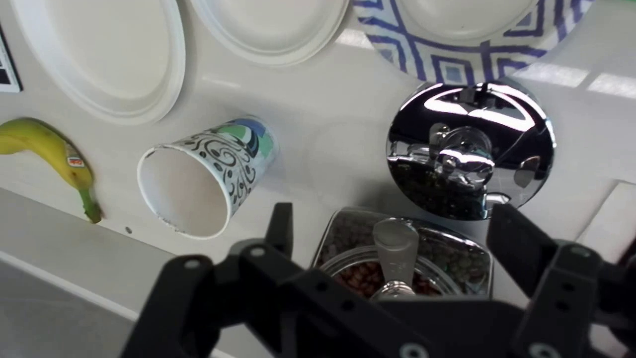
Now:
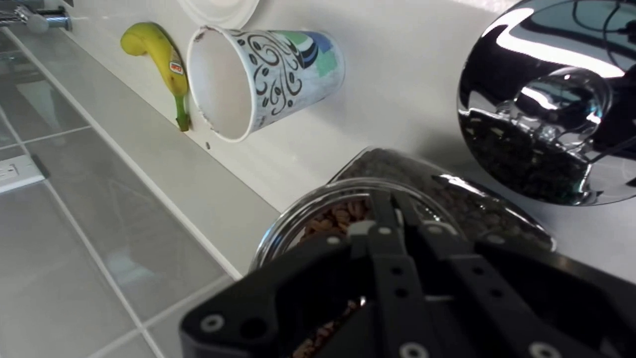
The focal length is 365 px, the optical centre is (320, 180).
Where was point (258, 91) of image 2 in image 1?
[230, 193]
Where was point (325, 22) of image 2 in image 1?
[251, 107]
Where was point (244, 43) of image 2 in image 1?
[205, 154]
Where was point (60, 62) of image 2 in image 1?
out of view
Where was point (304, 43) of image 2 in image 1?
[245, 134]
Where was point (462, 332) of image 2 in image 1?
on the gripper
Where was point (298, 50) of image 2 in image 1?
[245, 144]
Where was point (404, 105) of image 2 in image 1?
[339, 165]
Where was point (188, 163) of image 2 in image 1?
[112, 255]
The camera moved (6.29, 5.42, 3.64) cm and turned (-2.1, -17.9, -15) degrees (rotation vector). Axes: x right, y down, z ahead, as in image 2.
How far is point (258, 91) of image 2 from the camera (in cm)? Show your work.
Match in image 1: (230, 193)
Lens distortion: small
Without the rotation = (230, 193) rotated by (2.1, 17.9, 15) degrees = (346, 171)
Shift in x = 346 - 258 = 88 px
Pixels from centre = 346 - 320 = 26 px
Depth = (focal length × move right - pixels from centre × move ahead) / shift = (365 × 6.29 - 26 × 3.64) / 88 = (2295.85 - 94.64) / 88 = 2201.21 / 88 = 25.0 cm
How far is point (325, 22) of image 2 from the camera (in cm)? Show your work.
Match in image 1: (251, 107)
Lens distortion: small
Without the rotation = (251, 107) rotated by (2.1, 17.9, 15) degrees = (388, 93)
Shift in y = 93 - 22 = 71 px
Pixels from centre = 93 - 180 = -87 px
Depth = (focal length × move down - pixels from centre × move ahead) / shift = (365 × 5.42 - (-87) × 3.64) / 71 = (1978.3 - (-316.68)) / 71 = 2294.98 / 71 = 32.3 cm
